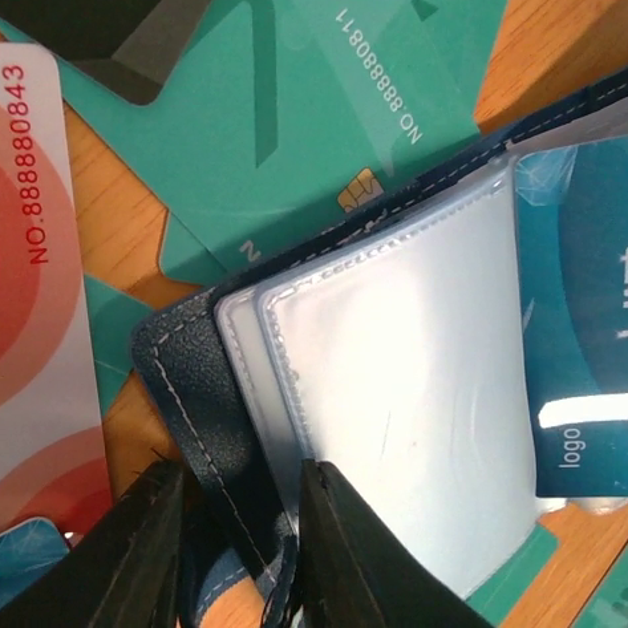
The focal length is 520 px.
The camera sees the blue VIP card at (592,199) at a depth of 91 millimeters.
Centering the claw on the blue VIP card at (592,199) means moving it 62 millimeters to the right and 49 millimeters up.
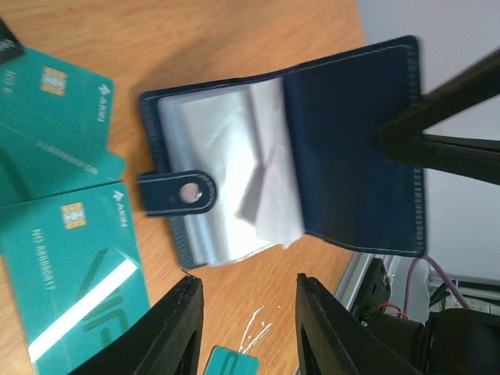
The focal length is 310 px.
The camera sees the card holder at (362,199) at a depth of 153 millimeters.
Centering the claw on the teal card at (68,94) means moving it 83 millimeters to the left and 49 millimeters up.
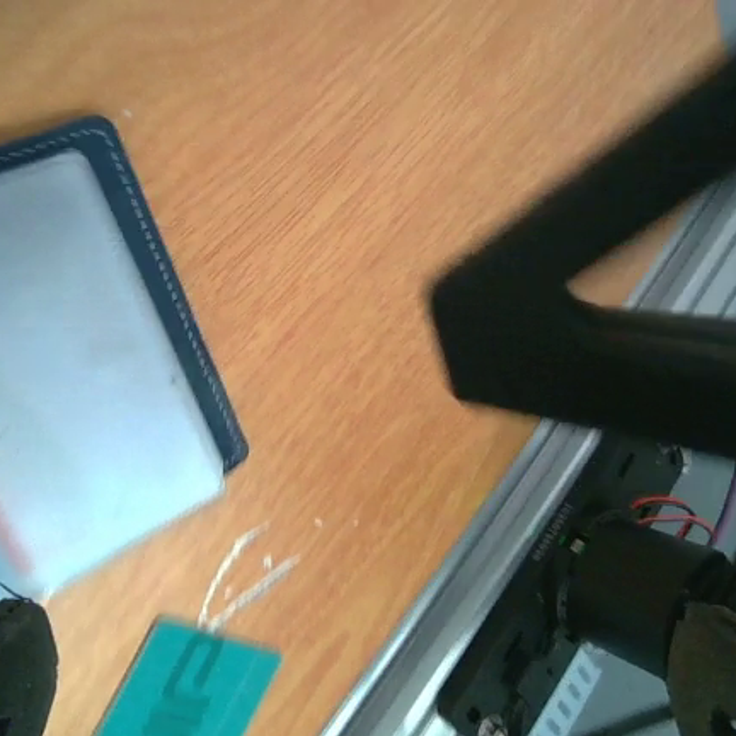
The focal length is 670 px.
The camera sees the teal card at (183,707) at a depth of 214 millimeters.
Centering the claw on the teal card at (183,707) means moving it 58 millimeters to the left and 109 millimeters down.
